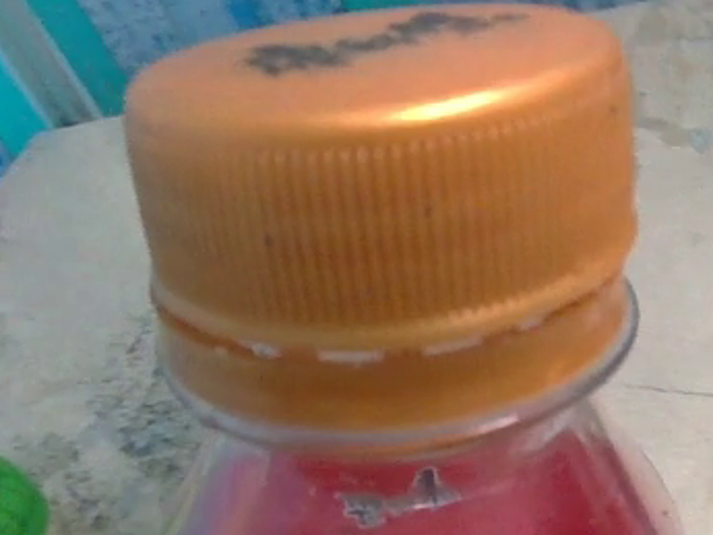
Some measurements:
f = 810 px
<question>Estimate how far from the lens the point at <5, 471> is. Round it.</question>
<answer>Roughly 39 centimeters from the viewpoint.</answer>
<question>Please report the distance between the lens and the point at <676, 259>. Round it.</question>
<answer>39 centimeters, roughly.</answer>
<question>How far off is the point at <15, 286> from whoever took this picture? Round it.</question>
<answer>Roughly 60 centimeters.</answer>
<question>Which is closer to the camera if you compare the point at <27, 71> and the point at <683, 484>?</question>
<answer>The point at <683, 484> is closer.</answer>
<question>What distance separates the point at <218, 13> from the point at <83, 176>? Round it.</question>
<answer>19 centimeters or so.</answer>
